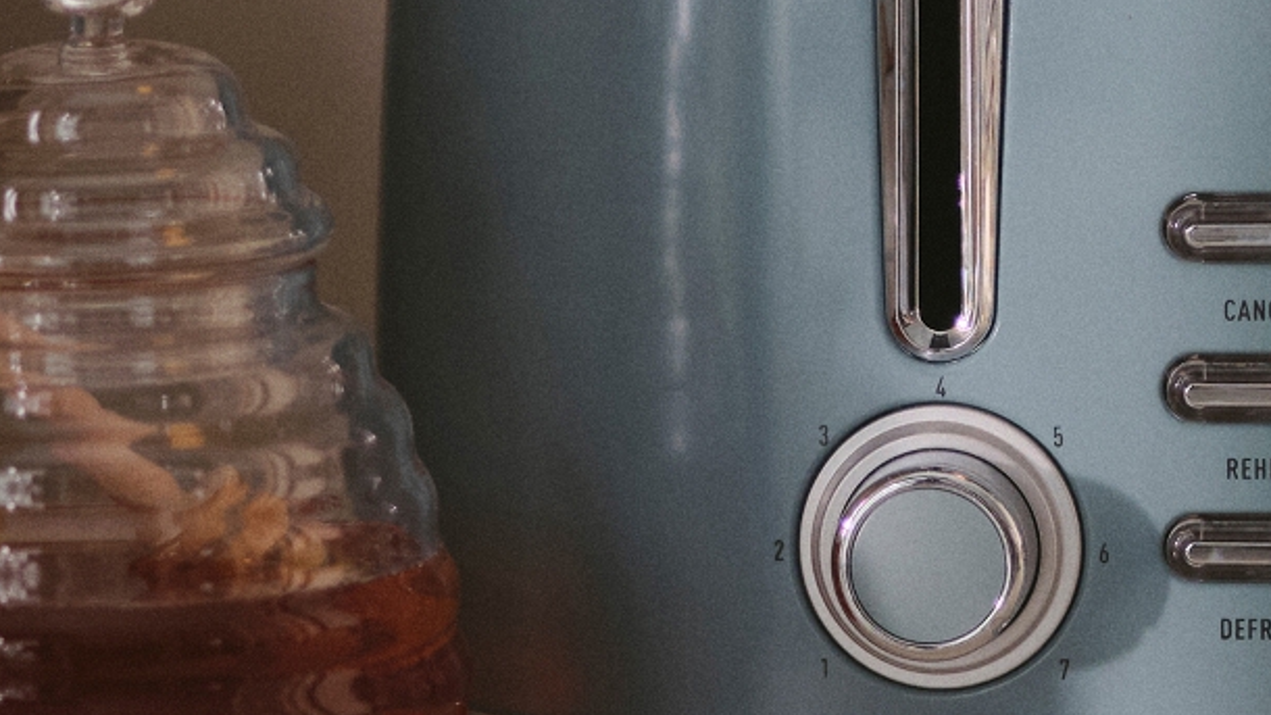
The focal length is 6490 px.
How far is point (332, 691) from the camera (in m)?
0.941
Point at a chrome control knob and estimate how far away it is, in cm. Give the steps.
Pixel: (940, 549)
Endpoints: (811, 480), (1063, 611)
Size in the image = √((1063 − 811)² + (611 − 480)²) = 284 px
Physical size ≈ 4.3 cm
Depth = focal length × physical size / size in the image = 6490 × 4.3 / 284 = 98.3 cm
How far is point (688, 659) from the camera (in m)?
0.981
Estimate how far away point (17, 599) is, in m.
0.932
